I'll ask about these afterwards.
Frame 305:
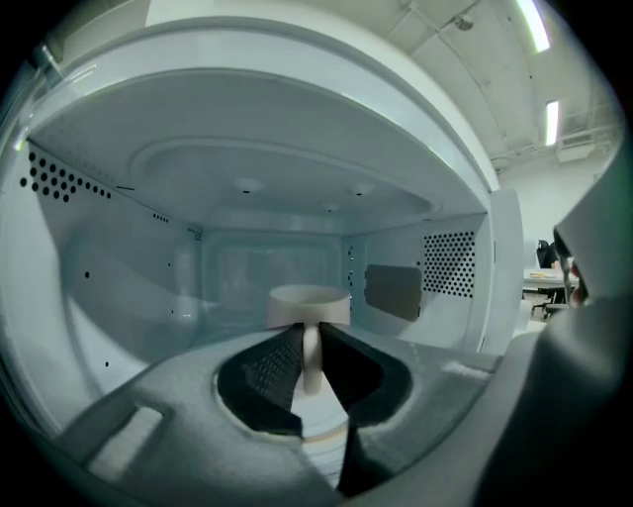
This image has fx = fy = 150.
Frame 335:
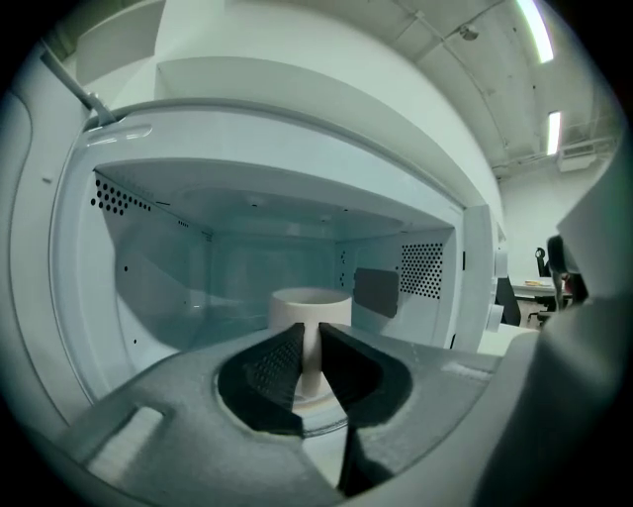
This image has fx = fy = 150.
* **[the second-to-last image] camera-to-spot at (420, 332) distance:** 0.15 metres
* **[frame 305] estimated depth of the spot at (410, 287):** 0.17 metres
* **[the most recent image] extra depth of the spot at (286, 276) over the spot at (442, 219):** 0.21 metres
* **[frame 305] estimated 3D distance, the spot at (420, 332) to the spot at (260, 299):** 0.26 metres
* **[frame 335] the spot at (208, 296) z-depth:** 0.25 metres
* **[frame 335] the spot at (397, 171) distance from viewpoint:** 0.09 metres
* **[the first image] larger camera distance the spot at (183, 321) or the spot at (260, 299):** the spot at (260, 299)
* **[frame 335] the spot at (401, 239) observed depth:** 0.20 metres
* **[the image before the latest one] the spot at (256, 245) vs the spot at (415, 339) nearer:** the spot at (415, 339)
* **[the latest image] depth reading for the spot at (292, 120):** 0.06 metres
